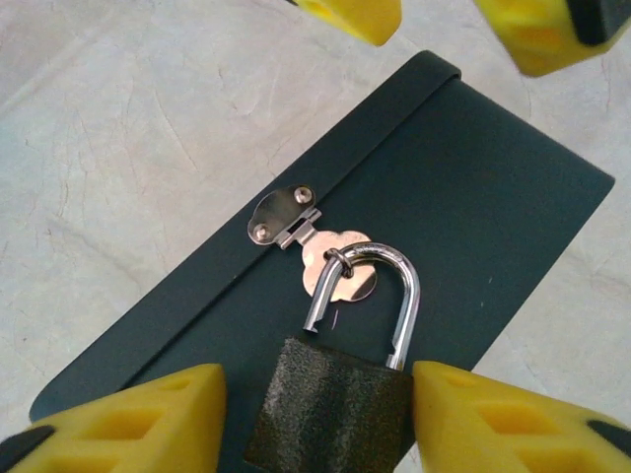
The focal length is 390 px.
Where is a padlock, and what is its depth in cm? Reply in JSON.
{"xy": [333, 413], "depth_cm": 8.1}
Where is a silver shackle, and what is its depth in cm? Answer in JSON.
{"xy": [358, 253], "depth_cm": 10.4}
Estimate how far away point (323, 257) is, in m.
0.107
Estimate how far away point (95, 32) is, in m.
0.341
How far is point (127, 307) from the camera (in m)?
0.239
